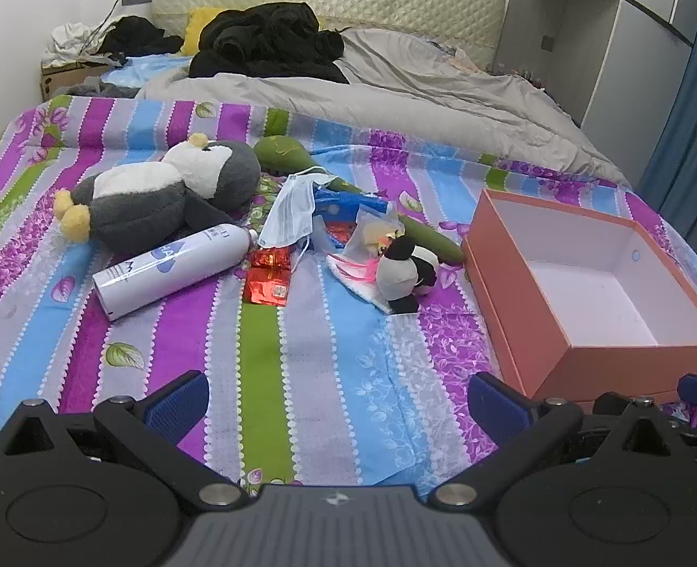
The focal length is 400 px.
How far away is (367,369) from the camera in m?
0.432

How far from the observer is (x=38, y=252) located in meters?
0.482

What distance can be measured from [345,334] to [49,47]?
1909mm

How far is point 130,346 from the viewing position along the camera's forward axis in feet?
1.294

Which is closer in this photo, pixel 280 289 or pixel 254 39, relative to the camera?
pixel 280 289

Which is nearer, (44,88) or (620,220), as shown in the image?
(620,220)

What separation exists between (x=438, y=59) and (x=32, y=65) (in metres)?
1.712

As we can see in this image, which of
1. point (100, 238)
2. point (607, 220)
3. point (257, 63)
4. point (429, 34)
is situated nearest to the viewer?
point (100, 238)

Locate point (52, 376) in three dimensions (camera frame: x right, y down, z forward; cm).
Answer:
(-31.5, 10.0, 33.3)

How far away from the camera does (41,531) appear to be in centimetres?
3.9

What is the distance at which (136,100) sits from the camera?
725 millimetres

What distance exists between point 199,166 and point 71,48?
1.512 meters

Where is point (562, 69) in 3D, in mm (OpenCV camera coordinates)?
(1263, -1250, 1857)

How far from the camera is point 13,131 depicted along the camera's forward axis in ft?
2.113

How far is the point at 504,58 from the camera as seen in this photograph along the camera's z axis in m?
1.913

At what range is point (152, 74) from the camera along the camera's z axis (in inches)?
46.30

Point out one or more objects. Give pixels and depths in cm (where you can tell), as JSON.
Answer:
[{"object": "wardrobe", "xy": [607, 36], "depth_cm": 144.7}, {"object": "face mask", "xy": [289, 210], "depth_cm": 58.7}, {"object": "white spray bottle", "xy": [175, 270], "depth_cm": 45.2}, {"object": "long green plush", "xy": [285, 155], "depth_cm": 70.7}, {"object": "red packet", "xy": [267, 280], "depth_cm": 50.9}, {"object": "grey duvet", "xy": [393, 90]}]

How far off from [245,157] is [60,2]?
171.8 cm
